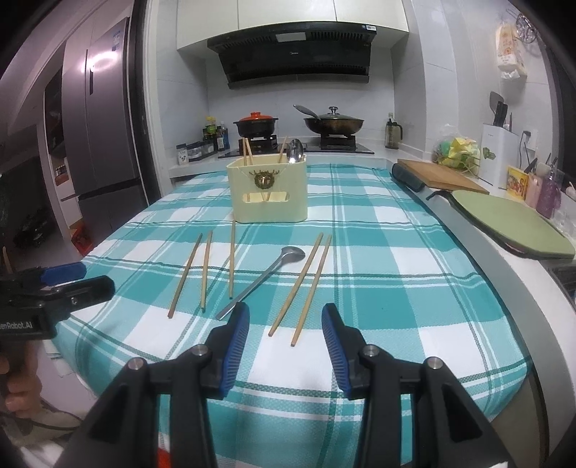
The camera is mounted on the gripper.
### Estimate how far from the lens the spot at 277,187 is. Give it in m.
0.419 m from the camera.

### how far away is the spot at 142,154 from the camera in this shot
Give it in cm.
Somewhere near 84.8 cm.

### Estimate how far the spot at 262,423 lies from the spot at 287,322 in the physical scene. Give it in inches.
Looks like 4.7 in.

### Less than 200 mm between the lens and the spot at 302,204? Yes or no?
no

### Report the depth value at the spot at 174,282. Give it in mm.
310 mm or so.

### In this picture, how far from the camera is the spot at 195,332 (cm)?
Depth: 23.0 cm.

